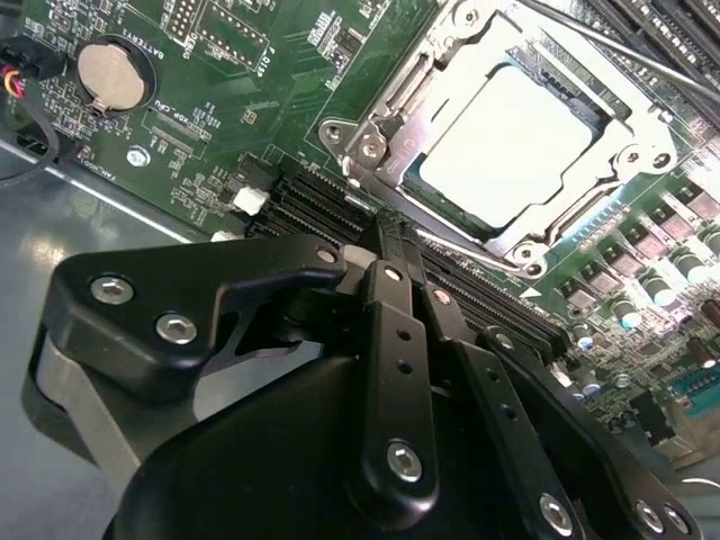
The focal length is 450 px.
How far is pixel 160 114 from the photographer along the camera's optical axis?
14.7 centimetres

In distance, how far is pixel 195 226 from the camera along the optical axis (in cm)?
17.3

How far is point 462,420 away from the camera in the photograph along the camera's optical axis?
3.39 inches

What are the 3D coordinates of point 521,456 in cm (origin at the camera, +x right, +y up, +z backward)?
(2.7, -3.1, -7.3)

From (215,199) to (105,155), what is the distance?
41mm

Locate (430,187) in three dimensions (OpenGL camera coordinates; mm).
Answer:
(25, 28, -154)

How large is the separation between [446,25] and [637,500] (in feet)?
0.393

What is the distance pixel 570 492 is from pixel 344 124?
117 mm

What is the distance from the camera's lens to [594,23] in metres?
0.124

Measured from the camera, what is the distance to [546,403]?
0.100 meters

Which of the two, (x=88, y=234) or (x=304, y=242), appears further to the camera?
(x=88, y=234)

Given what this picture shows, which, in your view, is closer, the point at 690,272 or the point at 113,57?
the point at 113,57

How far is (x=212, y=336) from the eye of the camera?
0.239 feet

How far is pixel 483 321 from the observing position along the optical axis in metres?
0.190

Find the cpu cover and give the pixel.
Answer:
(388, 113)

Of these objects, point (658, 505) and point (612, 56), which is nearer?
point (658, 505)

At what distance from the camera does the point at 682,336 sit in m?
0.193

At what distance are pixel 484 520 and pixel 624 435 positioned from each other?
203 millimetres
